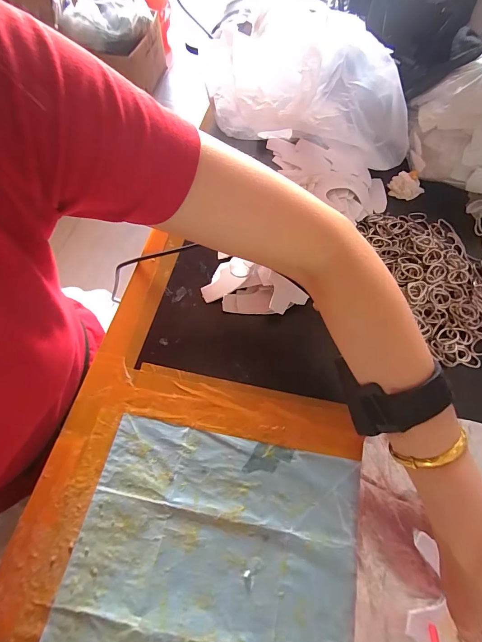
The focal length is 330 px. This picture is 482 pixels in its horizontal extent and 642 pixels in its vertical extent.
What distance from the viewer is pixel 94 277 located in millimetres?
838

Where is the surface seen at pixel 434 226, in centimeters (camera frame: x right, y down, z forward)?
(28.3, -14.4, 44.2)

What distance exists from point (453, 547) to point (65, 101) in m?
0.349

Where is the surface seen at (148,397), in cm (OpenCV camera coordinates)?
(-9.4, 6.9, 37.6)

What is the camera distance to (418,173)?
44.3cm

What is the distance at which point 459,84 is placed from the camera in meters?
0.378

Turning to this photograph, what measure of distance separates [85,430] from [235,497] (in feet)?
0.528

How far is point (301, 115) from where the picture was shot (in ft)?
1.252

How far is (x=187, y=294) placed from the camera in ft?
1.338

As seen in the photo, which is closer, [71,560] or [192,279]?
[71,560]

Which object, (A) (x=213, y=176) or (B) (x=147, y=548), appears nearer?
(A) (x=213, y=176)

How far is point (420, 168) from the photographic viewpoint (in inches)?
17.02

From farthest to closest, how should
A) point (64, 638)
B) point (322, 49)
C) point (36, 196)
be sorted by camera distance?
point (322, 49) → point (64, 638) → point (36, 196)

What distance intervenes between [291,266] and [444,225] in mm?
344

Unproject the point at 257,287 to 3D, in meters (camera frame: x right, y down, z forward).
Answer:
(0.022, -0.049, 0.397)

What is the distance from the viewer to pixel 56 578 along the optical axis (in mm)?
338

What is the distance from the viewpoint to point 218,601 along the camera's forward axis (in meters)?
0.335

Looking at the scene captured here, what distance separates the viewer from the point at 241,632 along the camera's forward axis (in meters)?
0.328

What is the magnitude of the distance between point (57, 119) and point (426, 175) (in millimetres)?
491

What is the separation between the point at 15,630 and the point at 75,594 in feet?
0.147

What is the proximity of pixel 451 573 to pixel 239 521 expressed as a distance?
170 millimetres

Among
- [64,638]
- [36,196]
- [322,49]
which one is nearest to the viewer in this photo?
[36,196]
